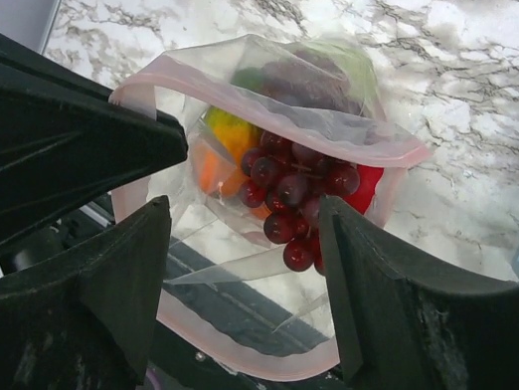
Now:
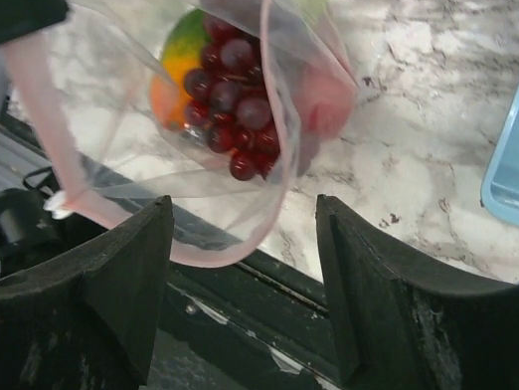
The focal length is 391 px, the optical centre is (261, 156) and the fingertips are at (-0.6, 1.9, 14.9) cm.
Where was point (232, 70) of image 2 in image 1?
[299, 161]
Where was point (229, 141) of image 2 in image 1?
[289, 234]
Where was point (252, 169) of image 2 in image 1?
[307, 261]
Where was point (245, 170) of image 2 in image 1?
[301, 262]
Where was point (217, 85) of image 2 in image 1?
[284, 176]
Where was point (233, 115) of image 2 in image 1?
[295, 208]
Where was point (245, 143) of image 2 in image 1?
[302, 234]
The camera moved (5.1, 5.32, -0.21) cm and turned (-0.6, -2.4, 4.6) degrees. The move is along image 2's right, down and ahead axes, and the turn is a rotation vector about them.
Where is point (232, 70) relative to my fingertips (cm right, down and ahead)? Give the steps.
Match in image 1: (299, 161)
Lens distortion: small
With the camera's turn undone = (299, 161) rotated by (0.6, 2.4, -4.6) degrees = (316, 153)
Disparity in x = 316 - 232 = 84 px
Pixels from centre = 316 - 261 = 55 px
Depth = (focal length * move right - pixels from centre * move ahead) / disparity = (391 * 5.1 - 55 * (-0.21)) / 84 = (1994.1 - (-11.55)) / 84 = 2005.65 / 84 = 23.9 cm
Right of the camera = (x - centre x) * depth / focal length = (232 - 261) * 23.9 / 391 = -1.8 cm
Down from the camera = (y - centre y) * depth / focal length = (70 - 156) * 23.9 / 391 = -5.3 cm
From the fingertips = (right, down, depth) - fingertips = (-1.8, -5.3, 23.9) - (-0.6, 1.9, 14.9) = (-1.2, -7.2, 9.0) cm
Between the fingers? no
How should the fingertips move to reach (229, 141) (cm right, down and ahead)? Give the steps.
Match in image 1: (289, 234)
Lens distortion: small
With the camera's turn undone = (289, 234) rotated by (0.6, 2.4, -4.6) degrees = (311, 227)
Disparity in y = 227 - 141 = 86 px
Pixels from centre = 227 - 156 = 71 px
Depth = (focal length * move down - pixels from centre * move ahead) / disparity = (391 * 5.32 - 71 * (-0.21)) / 86 = (2080.12 - (-14.91)) / 86 = 2095.03 / 86 = 24.4 cm
Right of the camera = (x - centre x) * depth / focal length = (229 - 261) * 24.4 / 391 = -2.0 cm
Down from the camera = (y - centre y) * depth / focal length = (141 - 156) * 24.4 / 391 = -0.9 cm
From the fingertips = (right, down, depth) - fingertips = (-2.0, -0.9, 24.4) - (-0.6, 1.9, 14.9) = (-1.4, -2.8, 9.5) cm
Between the fingers? no
